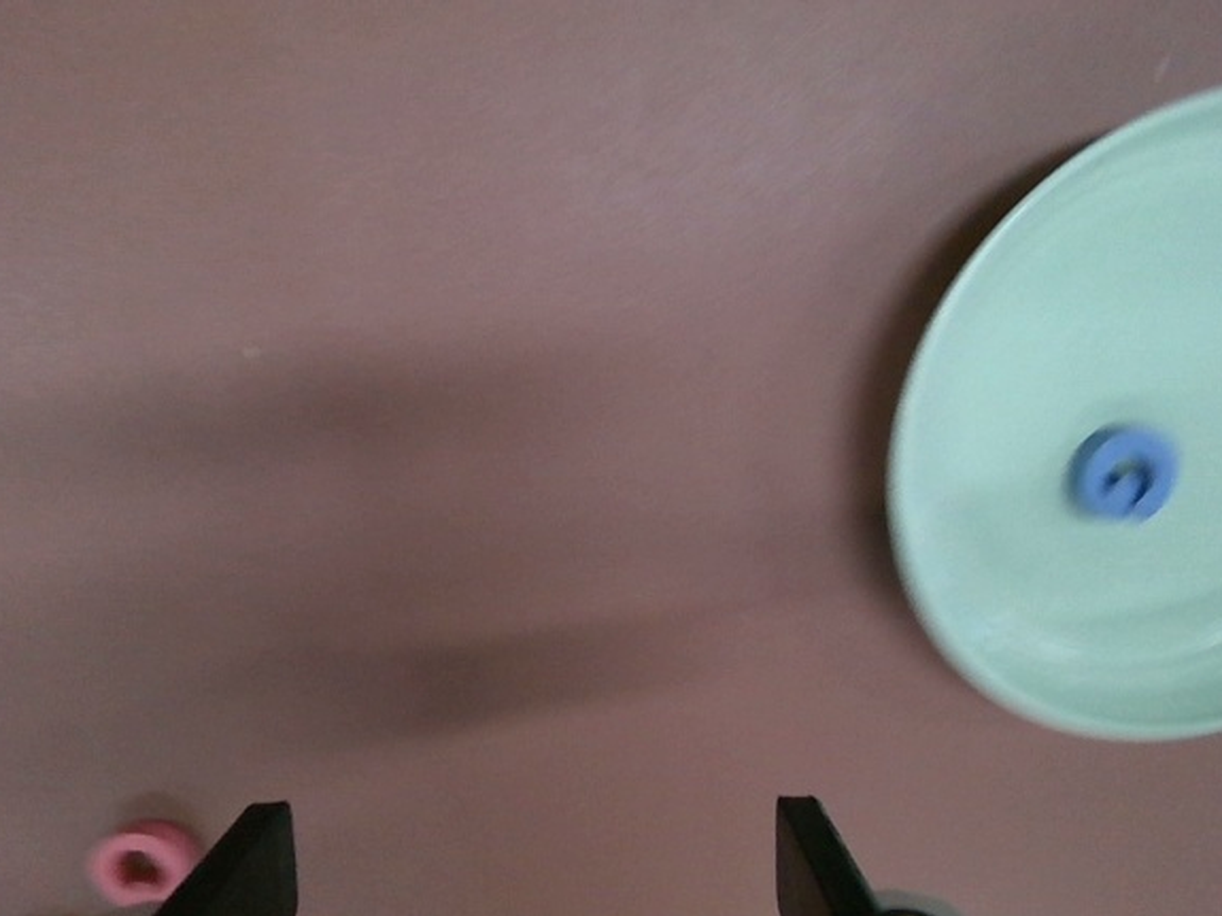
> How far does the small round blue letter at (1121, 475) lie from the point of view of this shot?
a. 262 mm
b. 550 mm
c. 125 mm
a.
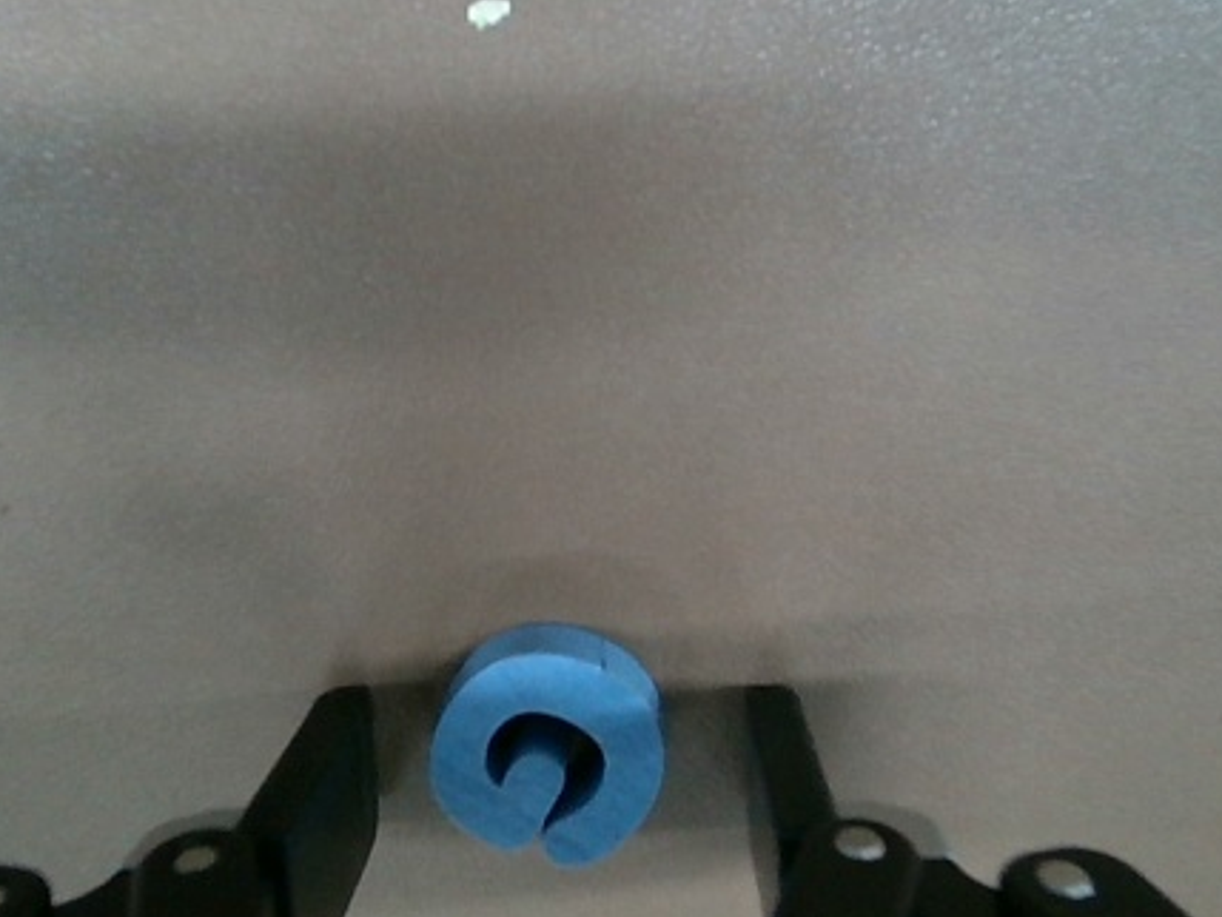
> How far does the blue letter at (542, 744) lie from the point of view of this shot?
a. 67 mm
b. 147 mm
b.
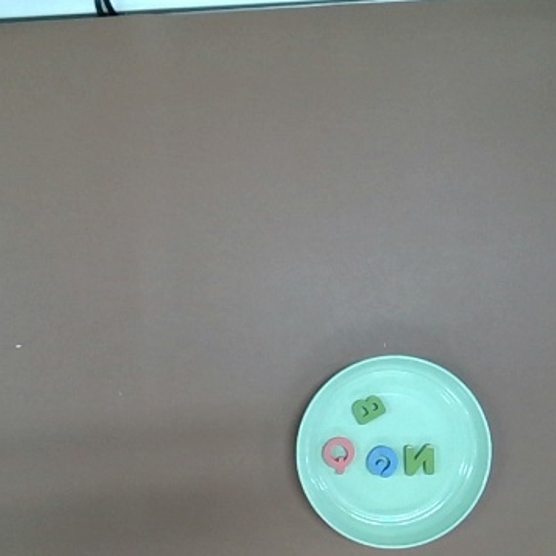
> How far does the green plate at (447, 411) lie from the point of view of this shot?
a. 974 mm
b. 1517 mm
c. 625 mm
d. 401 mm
c.
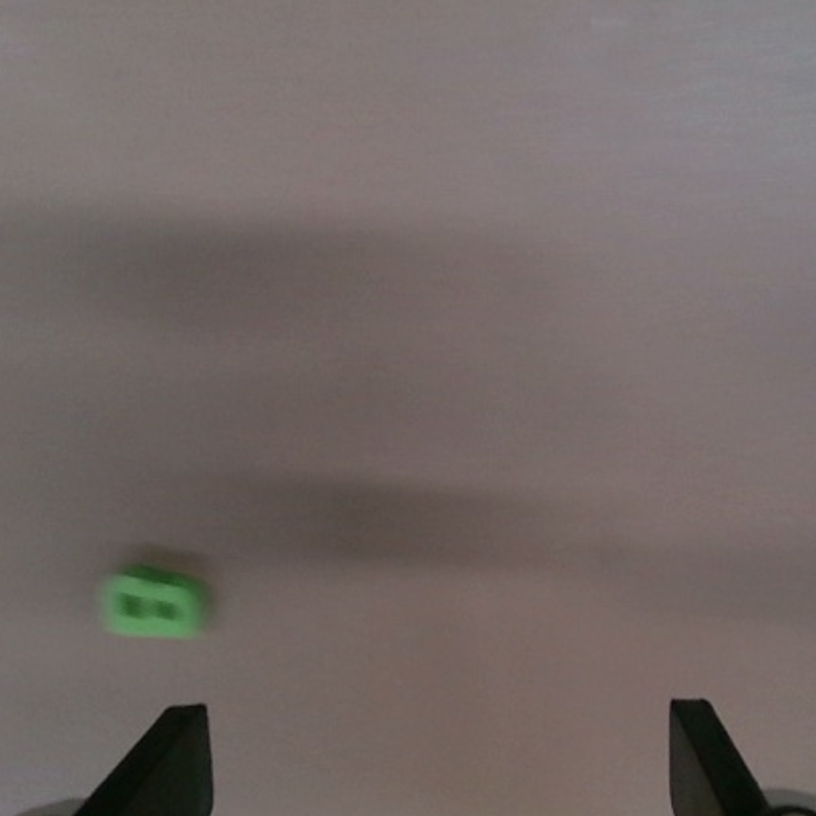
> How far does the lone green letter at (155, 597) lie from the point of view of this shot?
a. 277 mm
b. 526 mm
a.
